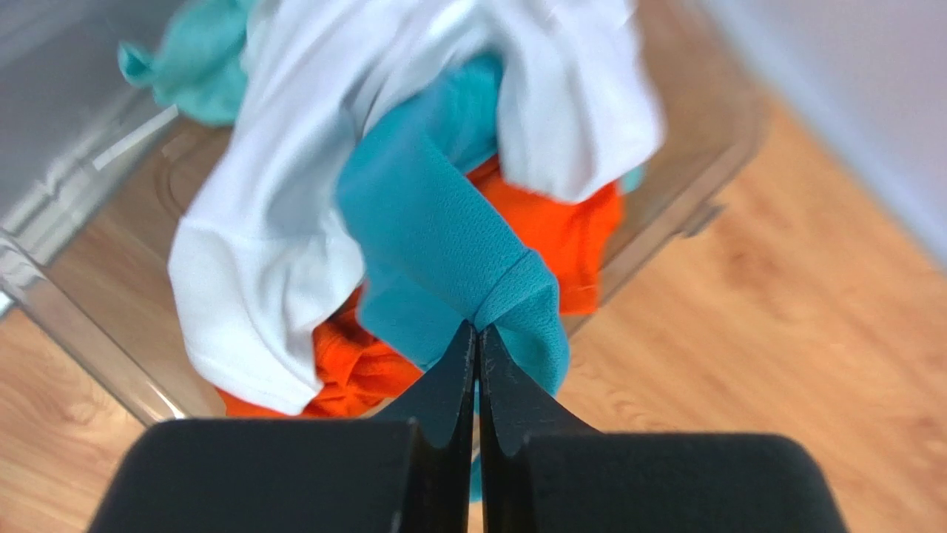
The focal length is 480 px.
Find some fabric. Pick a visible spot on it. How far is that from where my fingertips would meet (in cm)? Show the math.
Where the fingertips would meet: at (477, 332), depth ≈ 14.9 cm
Fabric: at (195, 78), depth ≈ 30.1 cm
Forward = object depth - fingertip depth = 30.1 - 14.9 = 15.2 cm
Right of the fingertips ≈ -17.9 cm
Down from the fingertips ≈ -14.1 cm
Total distance = √(forward² + right² + down²) = √(15.2² + (-17.9)² + (-14.1)²) = 27.4 cm
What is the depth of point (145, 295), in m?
0.311
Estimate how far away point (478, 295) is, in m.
0.142
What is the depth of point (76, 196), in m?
0.300
